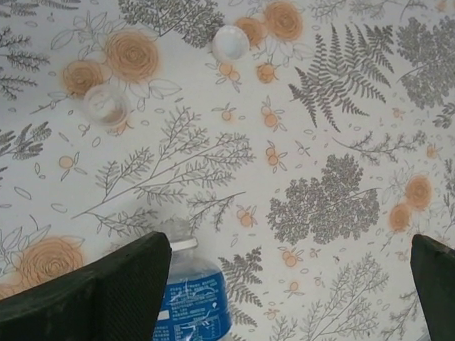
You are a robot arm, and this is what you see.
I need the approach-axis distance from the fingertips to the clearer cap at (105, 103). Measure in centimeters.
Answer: 16.2
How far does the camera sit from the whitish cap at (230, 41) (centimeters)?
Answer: 33.9
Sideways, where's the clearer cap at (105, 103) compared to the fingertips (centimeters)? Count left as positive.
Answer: 14.2
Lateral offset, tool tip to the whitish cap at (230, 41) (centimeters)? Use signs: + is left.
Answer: 5.2
